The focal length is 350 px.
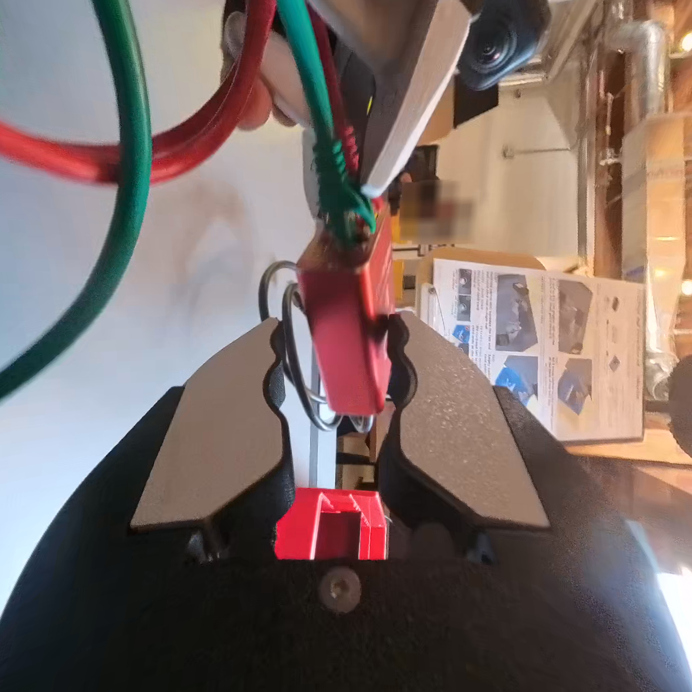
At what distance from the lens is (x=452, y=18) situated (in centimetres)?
9.7

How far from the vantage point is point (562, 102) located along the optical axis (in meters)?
4.483

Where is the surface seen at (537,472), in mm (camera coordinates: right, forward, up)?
(38, 71, -26)

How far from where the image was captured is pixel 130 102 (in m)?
0.064

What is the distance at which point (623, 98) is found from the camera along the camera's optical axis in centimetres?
349.8

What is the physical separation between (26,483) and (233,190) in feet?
0.701

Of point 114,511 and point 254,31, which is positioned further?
point 254,31

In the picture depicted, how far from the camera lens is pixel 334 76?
0.100 meters

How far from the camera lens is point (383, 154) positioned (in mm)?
100

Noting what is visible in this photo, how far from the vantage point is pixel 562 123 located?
14.687 feet

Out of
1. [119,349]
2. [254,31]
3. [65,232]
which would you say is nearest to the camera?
[254,31]

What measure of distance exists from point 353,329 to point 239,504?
0.217ft

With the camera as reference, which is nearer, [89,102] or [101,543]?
[101,543]

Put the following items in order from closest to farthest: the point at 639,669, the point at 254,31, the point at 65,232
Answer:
the point at 639,669
the point at 254,31
the point at 65,232

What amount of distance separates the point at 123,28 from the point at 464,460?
10.1cm

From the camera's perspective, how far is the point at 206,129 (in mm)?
91

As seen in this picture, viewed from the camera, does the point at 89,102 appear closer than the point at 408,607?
No

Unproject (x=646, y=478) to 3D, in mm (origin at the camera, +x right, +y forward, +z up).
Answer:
(2624, 3118, -1165)

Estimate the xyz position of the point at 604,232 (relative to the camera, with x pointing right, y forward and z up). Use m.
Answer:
(3.106, 4.275, 1.365)

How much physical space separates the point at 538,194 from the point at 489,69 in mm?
5238

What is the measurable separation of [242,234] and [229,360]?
0.198 meters

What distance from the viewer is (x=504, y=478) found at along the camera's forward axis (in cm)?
7.0

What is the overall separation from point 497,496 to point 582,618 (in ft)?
0.065
